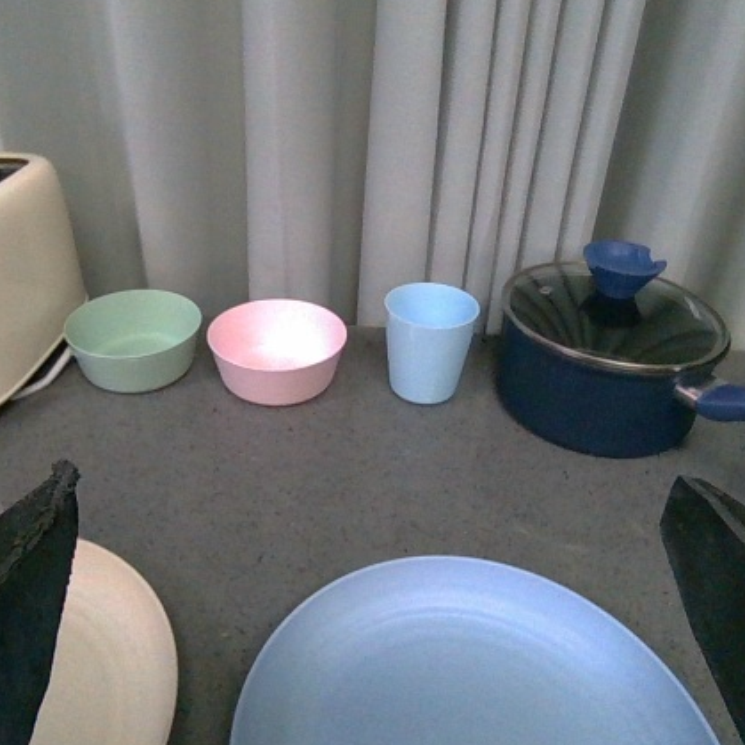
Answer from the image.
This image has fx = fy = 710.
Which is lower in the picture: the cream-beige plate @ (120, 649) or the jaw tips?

In the picture, the cream-beige plate @ (120, 649) appears lower than the jaw tips.

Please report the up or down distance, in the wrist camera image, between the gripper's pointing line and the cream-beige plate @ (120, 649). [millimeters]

About 254 mm down.

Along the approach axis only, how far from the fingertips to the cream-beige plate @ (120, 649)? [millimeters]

I'd say 159 mm.

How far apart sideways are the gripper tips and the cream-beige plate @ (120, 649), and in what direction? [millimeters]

From here, 105 mm left.

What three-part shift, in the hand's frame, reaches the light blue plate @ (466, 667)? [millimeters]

It's 76 mm right, 268 mm down and 160 mm forward.

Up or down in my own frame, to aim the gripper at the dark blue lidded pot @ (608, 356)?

For pointing at the dark blue lidded pot @ (608, 356), the required vertical shift in the gripper frame is down.

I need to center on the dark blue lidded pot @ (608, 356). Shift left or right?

Looks like right.

